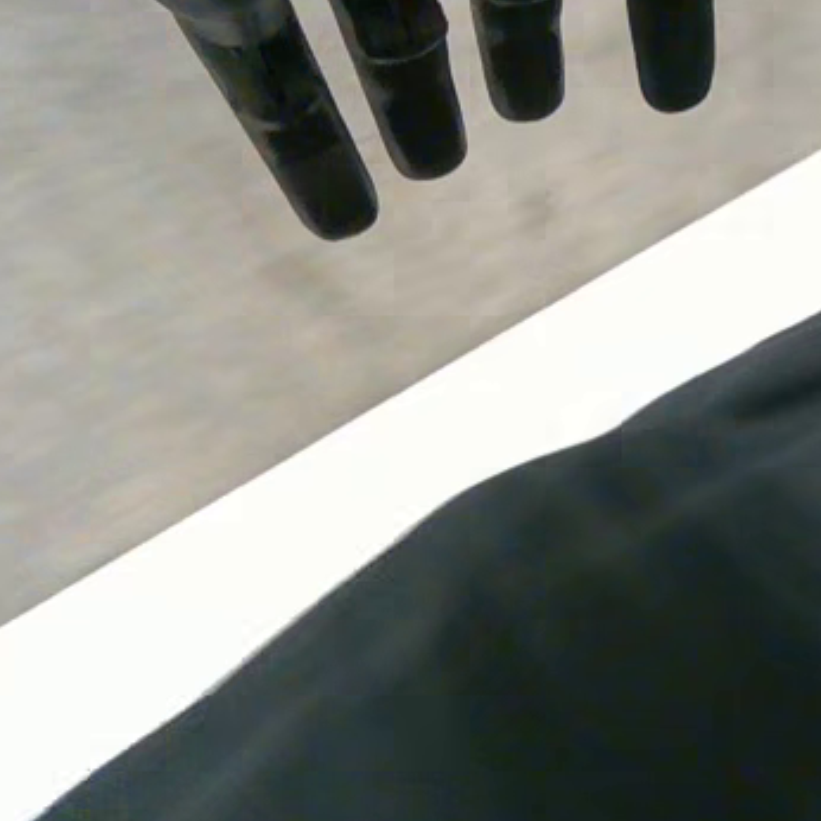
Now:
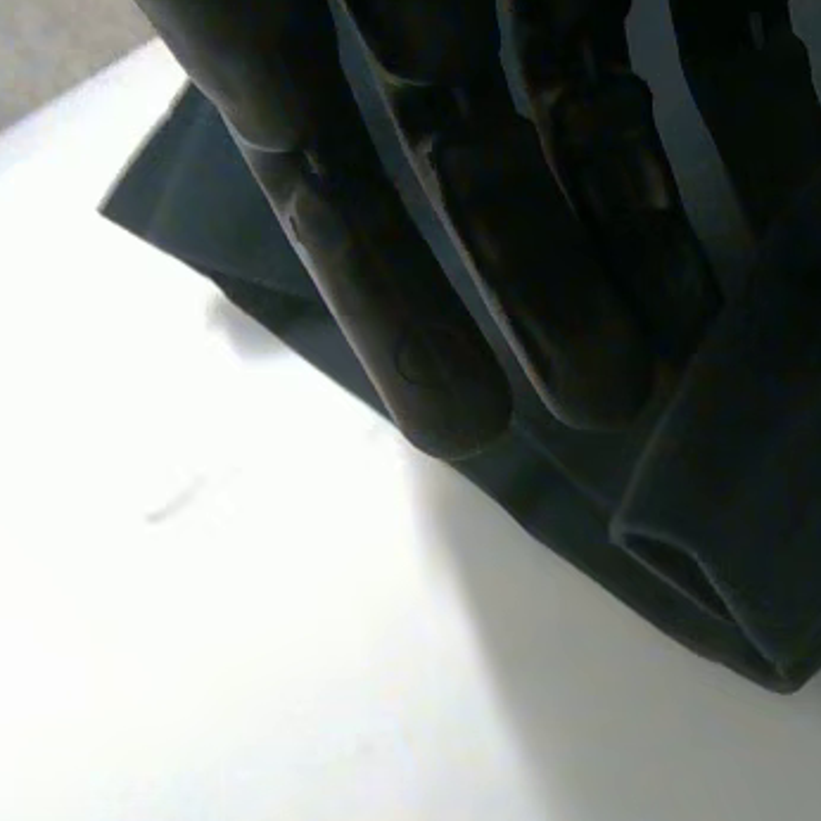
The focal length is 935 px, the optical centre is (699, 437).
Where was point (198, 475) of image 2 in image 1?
out of view
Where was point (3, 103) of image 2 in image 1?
out of view
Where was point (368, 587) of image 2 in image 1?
out of view
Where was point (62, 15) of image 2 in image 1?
out of view
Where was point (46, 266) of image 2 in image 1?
out of view
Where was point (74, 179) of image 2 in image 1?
out of view
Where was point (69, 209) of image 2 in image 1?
out of view
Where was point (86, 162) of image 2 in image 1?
out of view
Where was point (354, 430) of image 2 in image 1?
out of view
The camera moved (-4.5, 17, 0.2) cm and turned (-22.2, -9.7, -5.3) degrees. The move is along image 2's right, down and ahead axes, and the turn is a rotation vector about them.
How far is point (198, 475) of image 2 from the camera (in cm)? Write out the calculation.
Match in image 1: out of view, so can't triangulate
Depth by eye ≈ 20.4 cm
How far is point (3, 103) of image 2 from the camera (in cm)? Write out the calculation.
Match in image 1: out of view, so can't triangulate
Depth by eye ≈ 61.5 cm
